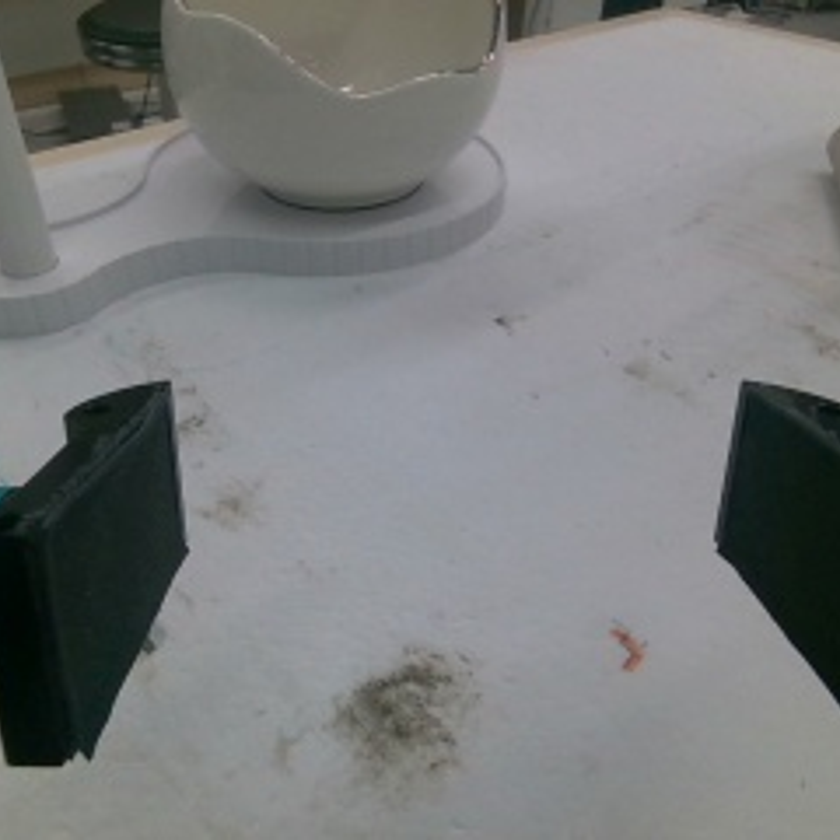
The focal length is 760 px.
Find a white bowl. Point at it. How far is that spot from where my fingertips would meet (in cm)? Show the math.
Where the fingertips would meet: at (450, 470), depth ≈ 11.4 cm
White bowl: at (337, 92), depth ≈ 26.1 cm
Forward = object depth − fingertip depth = 26.1 − 11.4 = 14.7 cm
Right of the fingertips ≈ -2.6 cm
Down from the fingertips ≈ -12.0 cm
Total distance = √(forward² + right² + down²) = √(14.7² + (-2.6)² + (-12.0)²) = 19.2 cm
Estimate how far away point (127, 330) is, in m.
0.272
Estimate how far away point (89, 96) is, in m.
2.390
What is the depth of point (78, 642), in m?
0.072
